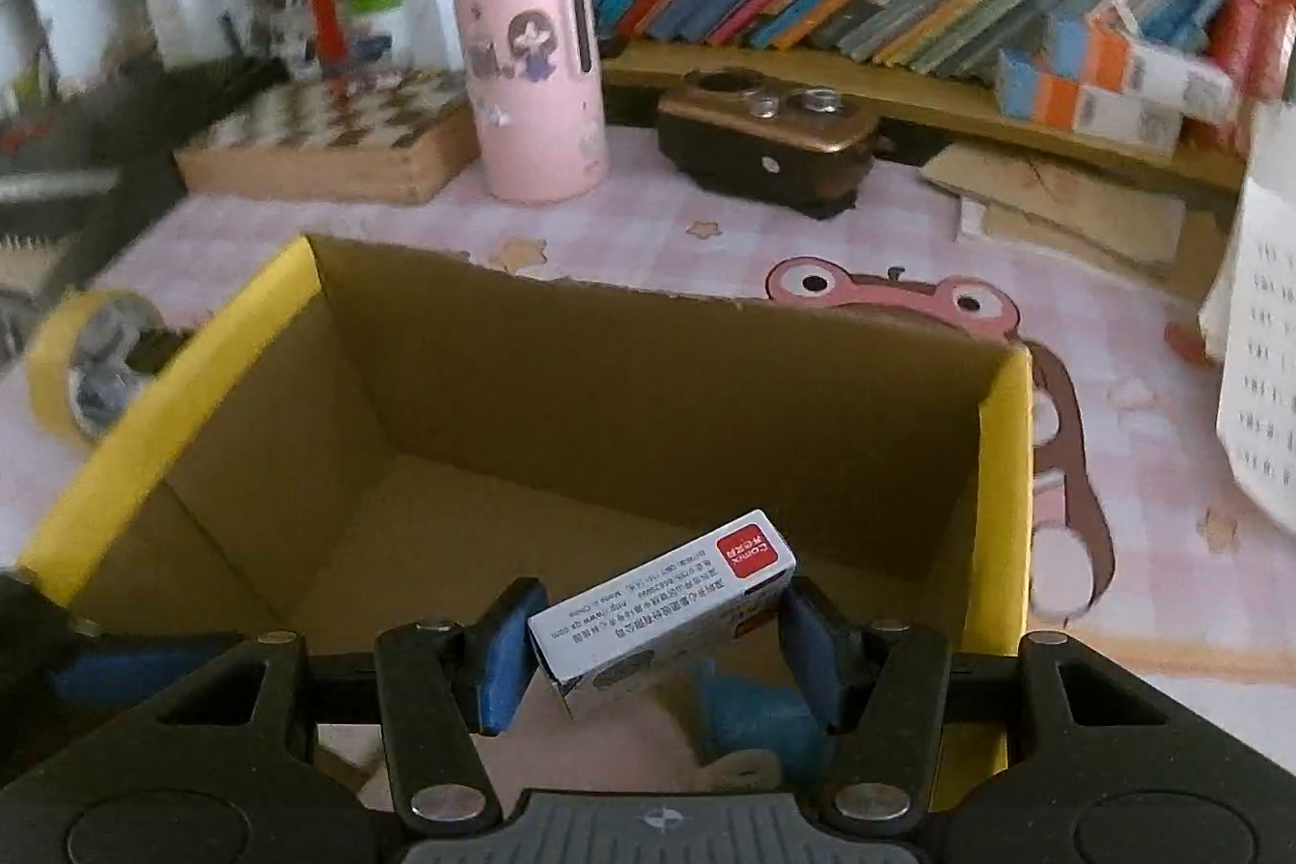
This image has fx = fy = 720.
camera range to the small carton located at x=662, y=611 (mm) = 126
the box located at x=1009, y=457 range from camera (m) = 0.153
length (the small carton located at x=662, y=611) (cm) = 5.0
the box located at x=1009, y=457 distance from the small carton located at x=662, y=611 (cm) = 8.9
